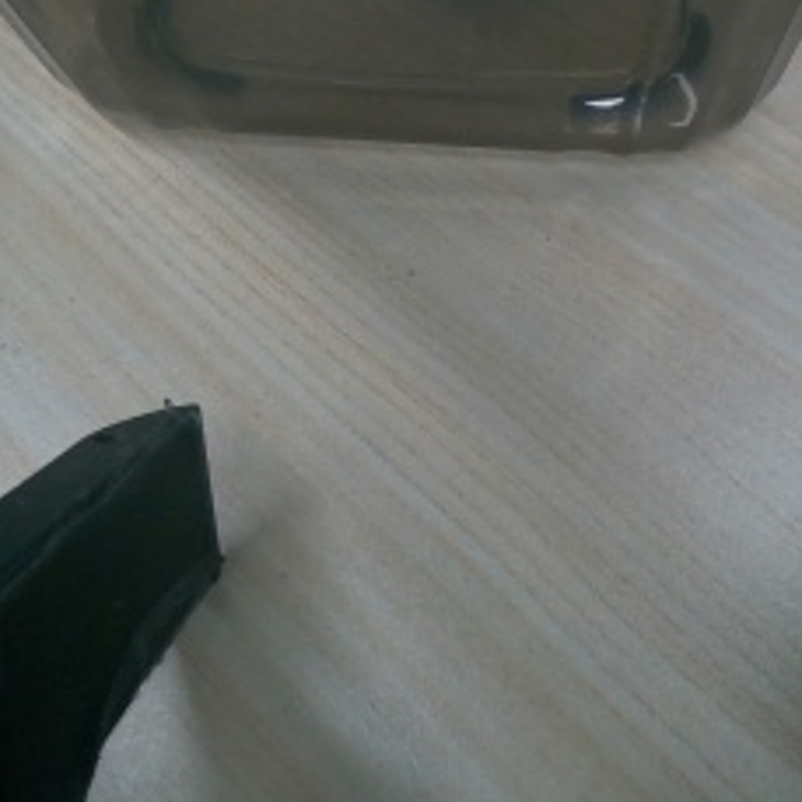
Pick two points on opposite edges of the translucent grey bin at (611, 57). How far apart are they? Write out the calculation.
Actual size ~ 13.5 cm
Opposite edges: (47, 57), (786, 57)
Apparent size = 786 - 47 = 739 px
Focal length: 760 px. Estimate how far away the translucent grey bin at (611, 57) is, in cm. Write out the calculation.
Distance = focal length * actual size / apparent size = 760 * 13.5 / 739 = 13.9 cm
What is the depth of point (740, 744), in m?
0.089
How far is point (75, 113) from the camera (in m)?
0.134
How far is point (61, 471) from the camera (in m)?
0.069
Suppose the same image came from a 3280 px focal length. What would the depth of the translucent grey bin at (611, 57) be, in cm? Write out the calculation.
Distance = focal length * actual size / apparent size = 3280 * 13.5 / 739 = 59.9 cm
